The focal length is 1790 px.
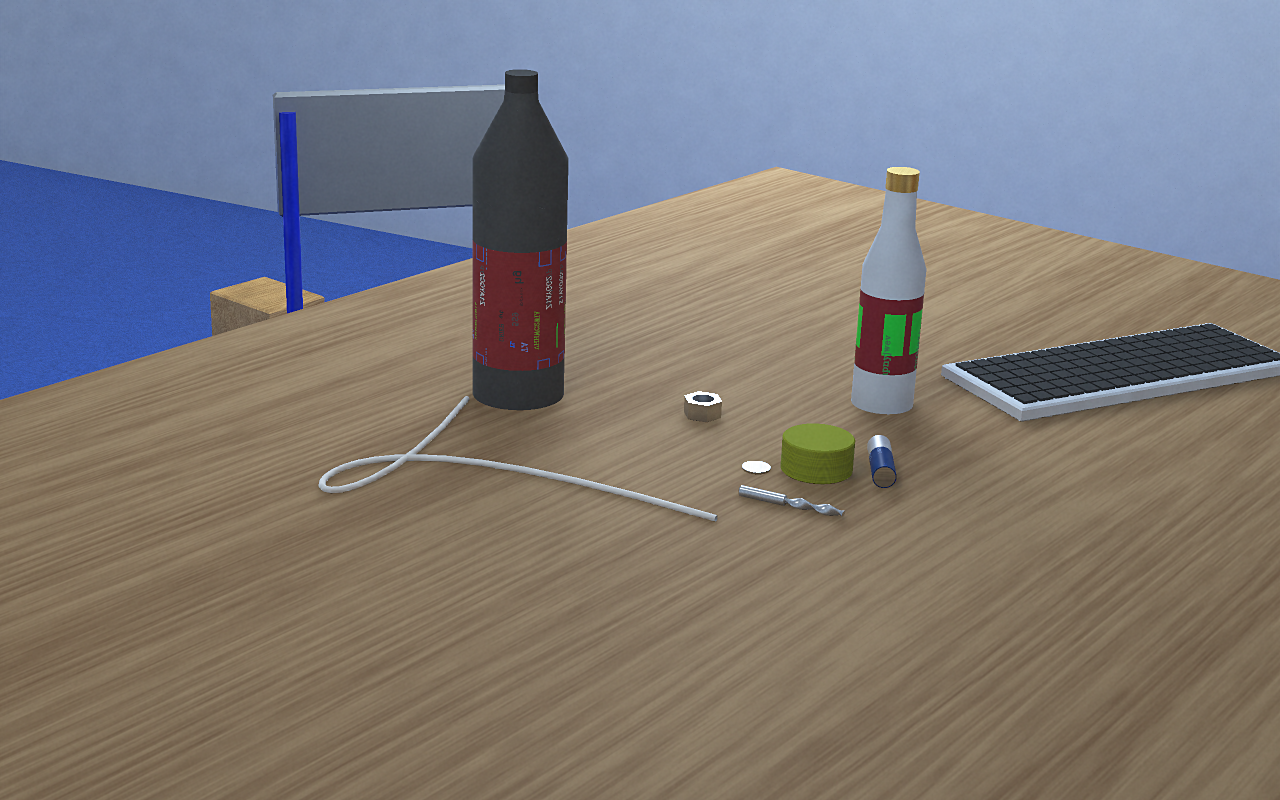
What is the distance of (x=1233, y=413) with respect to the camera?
174.2 centimetres

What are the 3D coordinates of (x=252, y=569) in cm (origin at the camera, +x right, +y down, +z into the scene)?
(-29.7, 13.0, 136.9)

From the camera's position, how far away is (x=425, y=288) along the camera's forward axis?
2.013m

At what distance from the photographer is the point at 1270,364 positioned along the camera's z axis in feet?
6.021

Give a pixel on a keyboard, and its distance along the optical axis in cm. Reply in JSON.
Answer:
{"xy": [1114, 371], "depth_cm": 179.1}

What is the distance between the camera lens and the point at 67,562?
136.9 centimetres

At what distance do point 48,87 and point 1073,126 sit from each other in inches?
126.29

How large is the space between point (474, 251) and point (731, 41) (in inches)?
116.95

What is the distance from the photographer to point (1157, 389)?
1.768 meters

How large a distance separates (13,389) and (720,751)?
3.160m

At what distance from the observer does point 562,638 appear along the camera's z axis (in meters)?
1.286

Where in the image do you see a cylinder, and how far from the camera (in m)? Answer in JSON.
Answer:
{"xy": [817, 453], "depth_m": 1.541}

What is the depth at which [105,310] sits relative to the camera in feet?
14.647

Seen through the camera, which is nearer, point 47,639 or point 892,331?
point 47,639

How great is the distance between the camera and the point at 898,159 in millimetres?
4402

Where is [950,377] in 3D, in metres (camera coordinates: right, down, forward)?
(0.312, -0.023, 1.793)

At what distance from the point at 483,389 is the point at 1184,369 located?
0.707 meters

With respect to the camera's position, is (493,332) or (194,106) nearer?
(493,332)

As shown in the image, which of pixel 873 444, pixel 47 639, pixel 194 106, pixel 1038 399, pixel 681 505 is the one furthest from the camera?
pixel 194 106
